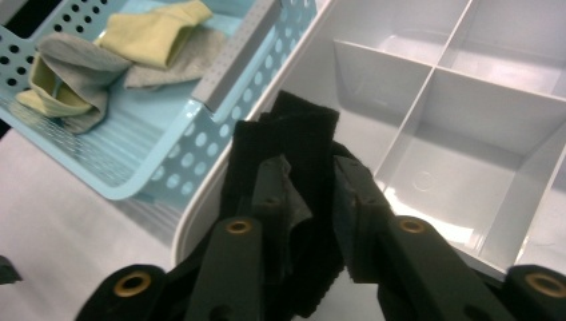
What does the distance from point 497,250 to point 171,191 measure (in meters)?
0.173

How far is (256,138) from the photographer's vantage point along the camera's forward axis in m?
0.094

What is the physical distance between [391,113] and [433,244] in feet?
0.500

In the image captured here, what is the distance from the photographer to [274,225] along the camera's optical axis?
7.0 centimetres

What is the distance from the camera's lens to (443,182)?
0.176 m

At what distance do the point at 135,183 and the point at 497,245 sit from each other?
0.583ft

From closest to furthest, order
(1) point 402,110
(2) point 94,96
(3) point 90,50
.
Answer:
1. (1) point 402,110
2. (3) point 90,50
3. (2) point 94,96

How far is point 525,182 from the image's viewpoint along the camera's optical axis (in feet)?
0.461

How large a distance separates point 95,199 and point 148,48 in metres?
0.142

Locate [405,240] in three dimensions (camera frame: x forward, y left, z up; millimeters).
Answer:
(62, -26, -17)

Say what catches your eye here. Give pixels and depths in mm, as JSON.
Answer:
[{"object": "black sock", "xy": [303, 143], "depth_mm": 94}]

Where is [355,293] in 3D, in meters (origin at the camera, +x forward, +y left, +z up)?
(0.168, -0.043, -0.077)

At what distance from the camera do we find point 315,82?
0.573ft

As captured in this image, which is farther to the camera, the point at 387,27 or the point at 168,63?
the point at 168,63

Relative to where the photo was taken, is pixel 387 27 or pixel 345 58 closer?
pixel 345 58

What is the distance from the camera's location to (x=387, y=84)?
0.177 meters

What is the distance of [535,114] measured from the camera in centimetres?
13.6

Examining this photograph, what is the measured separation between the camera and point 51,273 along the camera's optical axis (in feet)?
0.780
